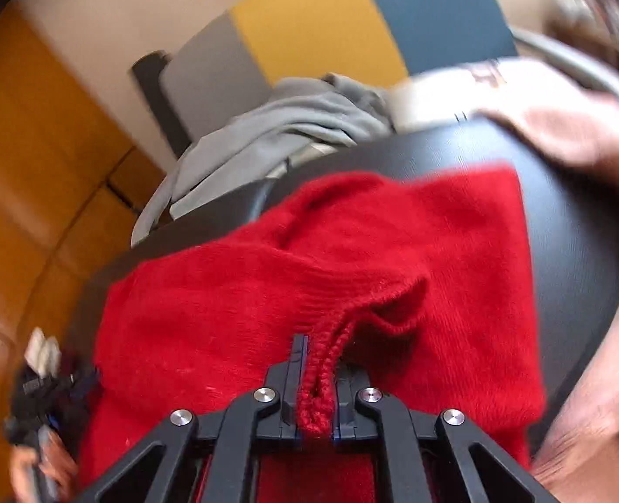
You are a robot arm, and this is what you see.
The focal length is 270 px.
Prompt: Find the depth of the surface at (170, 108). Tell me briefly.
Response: 83.5 centimeters from the camera.

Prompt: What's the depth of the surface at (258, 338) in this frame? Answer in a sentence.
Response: I'd say 14.8 centimeters.

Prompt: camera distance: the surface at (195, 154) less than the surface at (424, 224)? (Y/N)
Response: N.

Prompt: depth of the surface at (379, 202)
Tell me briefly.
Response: 18.4 centimeters from the camera.

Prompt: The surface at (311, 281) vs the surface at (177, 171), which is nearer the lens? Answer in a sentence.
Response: The surface at (311, 281) is closest.

